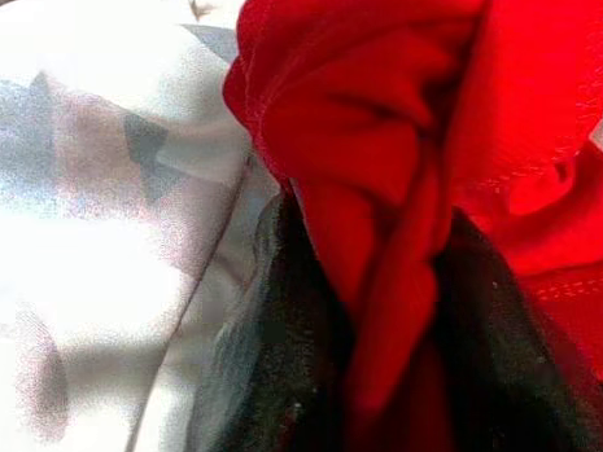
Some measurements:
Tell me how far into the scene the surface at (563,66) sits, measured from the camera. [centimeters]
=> 6.9 cm
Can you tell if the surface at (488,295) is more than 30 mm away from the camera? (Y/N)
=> Y
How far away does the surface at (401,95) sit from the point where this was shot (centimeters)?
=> 6.8 cm
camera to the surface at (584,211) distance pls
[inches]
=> 4.0 in
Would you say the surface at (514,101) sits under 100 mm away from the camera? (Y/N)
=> Y
